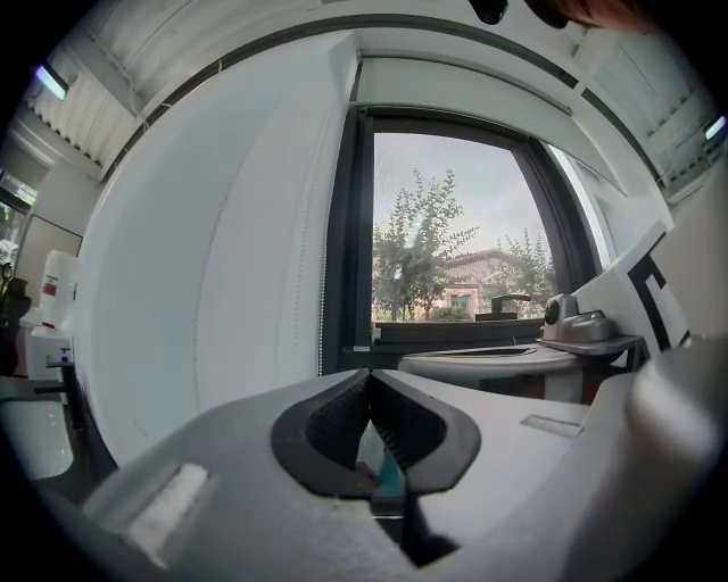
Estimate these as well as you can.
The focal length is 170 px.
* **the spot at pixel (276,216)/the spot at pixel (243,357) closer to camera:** the spot at pixel (243,357)
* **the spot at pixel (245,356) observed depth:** 115 mm
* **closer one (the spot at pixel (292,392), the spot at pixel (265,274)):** the spot at pixel (292,392)
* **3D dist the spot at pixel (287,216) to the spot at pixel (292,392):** 176 mm
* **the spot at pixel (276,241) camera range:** 160 mm
